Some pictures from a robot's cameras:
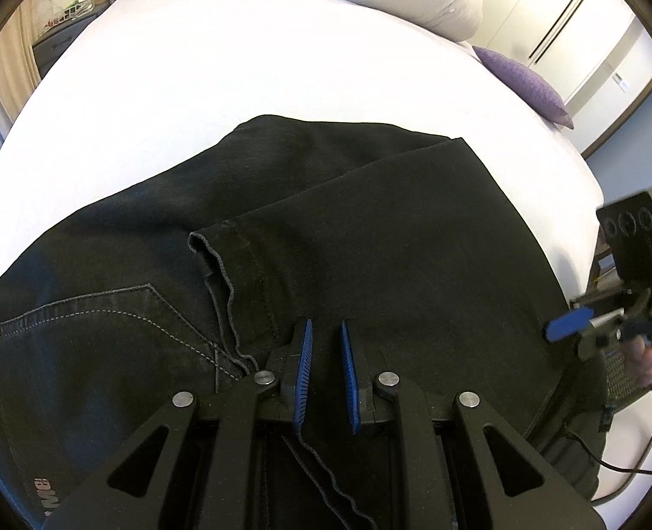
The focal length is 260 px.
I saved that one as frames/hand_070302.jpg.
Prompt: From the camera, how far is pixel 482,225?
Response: About 0.209 m.

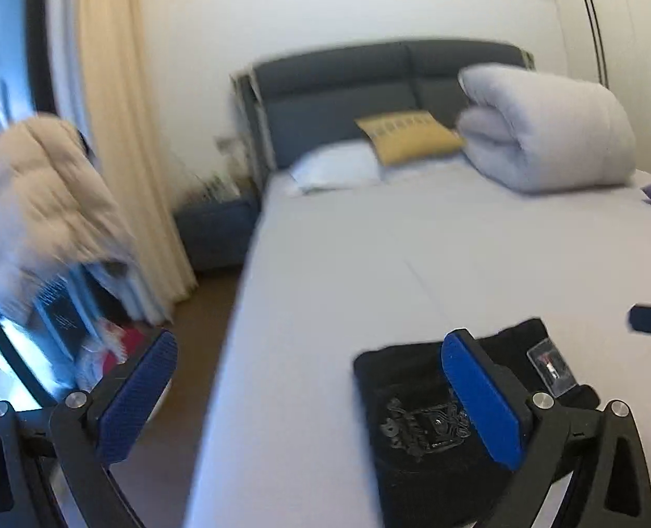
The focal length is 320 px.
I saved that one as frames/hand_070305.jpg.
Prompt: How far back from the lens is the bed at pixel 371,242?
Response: About 0.724 m.

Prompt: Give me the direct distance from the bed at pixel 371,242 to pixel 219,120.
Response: About 1.437 m.

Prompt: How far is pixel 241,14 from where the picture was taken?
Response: About 1.400 m.

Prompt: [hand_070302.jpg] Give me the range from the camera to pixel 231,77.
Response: About 0.242 m.

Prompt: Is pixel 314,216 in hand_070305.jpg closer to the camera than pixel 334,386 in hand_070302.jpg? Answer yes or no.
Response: No.

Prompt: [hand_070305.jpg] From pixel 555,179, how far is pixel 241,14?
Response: About 1.782 m.

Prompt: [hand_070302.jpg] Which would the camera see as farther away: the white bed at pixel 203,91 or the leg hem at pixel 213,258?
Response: The white bed.

